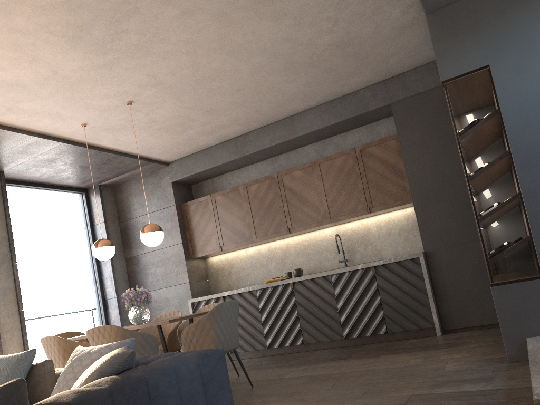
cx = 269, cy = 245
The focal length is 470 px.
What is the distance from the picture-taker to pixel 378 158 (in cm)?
575

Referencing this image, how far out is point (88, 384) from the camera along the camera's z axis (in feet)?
7.03

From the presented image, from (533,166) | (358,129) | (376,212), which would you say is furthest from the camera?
(358,129)

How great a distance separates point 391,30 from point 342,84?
3.53 ft

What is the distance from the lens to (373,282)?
5562mm

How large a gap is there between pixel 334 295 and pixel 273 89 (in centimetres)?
255

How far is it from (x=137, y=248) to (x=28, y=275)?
1.65 m

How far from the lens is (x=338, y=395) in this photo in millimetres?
3448

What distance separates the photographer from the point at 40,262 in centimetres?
650

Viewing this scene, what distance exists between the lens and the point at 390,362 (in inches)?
168

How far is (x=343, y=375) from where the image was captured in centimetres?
412

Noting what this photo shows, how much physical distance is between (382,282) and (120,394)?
400cm

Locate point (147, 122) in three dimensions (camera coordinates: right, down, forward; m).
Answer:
(-1.43, -1.44, 5.45)

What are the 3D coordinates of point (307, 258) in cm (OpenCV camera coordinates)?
(52, 18, 657)

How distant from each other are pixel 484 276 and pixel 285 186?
108 inches

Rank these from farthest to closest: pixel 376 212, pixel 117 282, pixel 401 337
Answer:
pixel 117 282 → pixel 376 212 → pixel 401 337

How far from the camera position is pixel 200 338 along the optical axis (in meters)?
4.10

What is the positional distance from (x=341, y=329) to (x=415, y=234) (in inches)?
59.7

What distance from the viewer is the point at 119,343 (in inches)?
112

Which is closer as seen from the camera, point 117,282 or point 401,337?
point 401,337

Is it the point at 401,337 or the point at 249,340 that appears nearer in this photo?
the point at 401,337

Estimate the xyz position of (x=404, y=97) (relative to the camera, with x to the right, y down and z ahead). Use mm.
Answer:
(1574, -1734, 5460)

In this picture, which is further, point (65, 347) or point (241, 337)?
point (241, 337)
